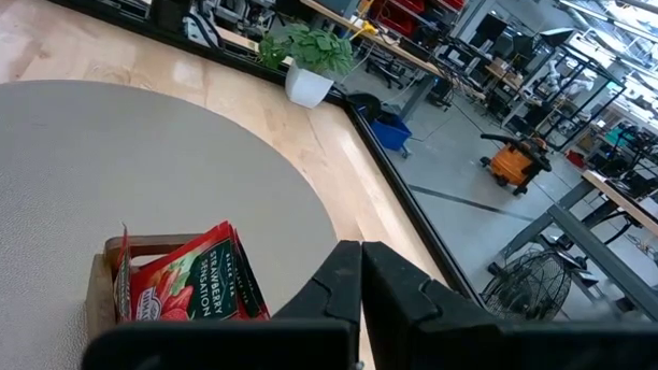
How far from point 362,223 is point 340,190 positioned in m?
0.061

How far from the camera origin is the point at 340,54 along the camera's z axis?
0.583 m

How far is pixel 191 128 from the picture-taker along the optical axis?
42.7cm

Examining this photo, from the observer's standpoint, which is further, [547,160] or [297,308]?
[547,160]

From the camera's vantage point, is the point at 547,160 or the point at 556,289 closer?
the point at 556,289

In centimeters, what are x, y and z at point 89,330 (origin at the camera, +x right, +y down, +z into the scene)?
(-14.9, 9.1, 21.1)

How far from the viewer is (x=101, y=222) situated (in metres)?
0.274

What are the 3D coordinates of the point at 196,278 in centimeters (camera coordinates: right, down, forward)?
(-7.2, 5.0, 18.5)

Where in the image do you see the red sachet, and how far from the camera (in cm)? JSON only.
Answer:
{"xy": [189, 275], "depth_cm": 18.7}

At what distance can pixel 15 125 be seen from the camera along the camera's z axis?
0.300m

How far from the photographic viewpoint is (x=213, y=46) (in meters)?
0.592

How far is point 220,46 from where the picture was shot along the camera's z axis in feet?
1.986

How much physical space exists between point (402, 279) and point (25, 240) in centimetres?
27.8

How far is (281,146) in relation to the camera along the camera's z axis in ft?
1.653

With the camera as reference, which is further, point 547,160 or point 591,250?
point 547,160

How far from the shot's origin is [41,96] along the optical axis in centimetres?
34.1

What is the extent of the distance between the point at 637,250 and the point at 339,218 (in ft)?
11.252

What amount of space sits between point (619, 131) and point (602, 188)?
102.99 inches
